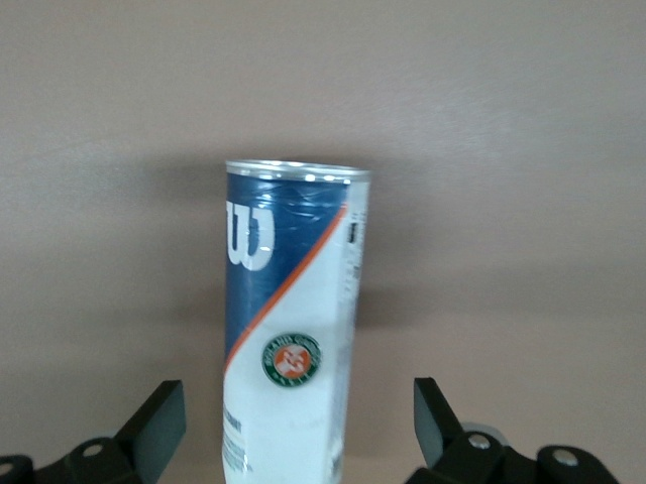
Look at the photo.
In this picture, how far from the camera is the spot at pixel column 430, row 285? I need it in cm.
25.2 cm.

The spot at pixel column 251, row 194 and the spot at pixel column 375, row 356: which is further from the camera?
The spot at pixel column 375, row 356.

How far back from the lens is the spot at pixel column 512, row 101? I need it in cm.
22.5 cm.

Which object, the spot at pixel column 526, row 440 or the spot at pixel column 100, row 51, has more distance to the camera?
The spot at pixel column 526, row 440.

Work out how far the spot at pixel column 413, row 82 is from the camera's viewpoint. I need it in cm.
22.5 cm.

